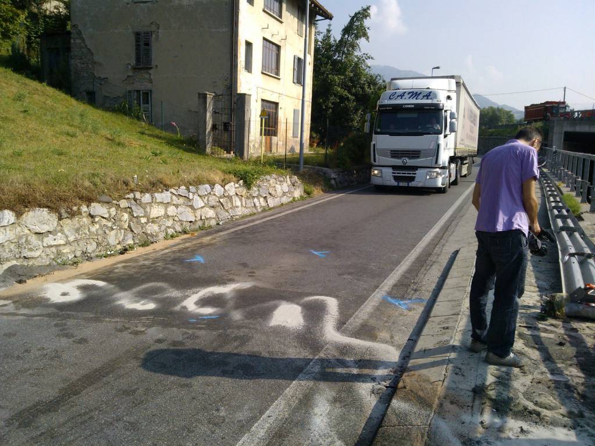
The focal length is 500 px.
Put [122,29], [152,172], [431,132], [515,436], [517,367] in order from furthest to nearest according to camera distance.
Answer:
[122,29] → [431,132] → [152,172] → [517,367] → [515,436]

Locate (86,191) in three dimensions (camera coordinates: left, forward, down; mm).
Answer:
(3414, 8057, -519)

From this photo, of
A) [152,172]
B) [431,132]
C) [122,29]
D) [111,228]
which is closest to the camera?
[111,228]

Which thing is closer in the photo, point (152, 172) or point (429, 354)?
point (429, 354)

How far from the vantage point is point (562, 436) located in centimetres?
306

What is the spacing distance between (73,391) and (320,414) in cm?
189

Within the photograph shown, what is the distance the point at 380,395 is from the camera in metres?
3.83

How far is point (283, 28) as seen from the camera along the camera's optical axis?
90.3 feet

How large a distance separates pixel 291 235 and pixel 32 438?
7.13 metres

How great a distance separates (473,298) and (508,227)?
78 cm

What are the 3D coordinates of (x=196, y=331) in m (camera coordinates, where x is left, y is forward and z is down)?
(1.01, 5.00, 1.09)

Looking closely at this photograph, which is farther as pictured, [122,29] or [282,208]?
[122,29]

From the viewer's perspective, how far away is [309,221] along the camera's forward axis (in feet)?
38.4

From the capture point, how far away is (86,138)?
13699 millimetres

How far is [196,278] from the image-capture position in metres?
6.90

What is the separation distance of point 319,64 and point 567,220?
3605 cm

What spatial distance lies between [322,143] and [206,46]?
1349cm

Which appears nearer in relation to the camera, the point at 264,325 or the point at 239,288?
the point at 264,325

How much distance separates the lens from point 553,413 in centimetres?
332

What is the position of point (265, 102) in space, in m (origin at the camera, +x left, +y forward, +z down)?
(1.71, 26.59, -6.44)

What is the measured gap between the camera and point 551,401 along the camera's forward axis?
3470mm

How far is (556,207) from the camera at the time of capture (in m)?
11.1

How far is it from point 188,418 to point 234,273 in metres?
3.78
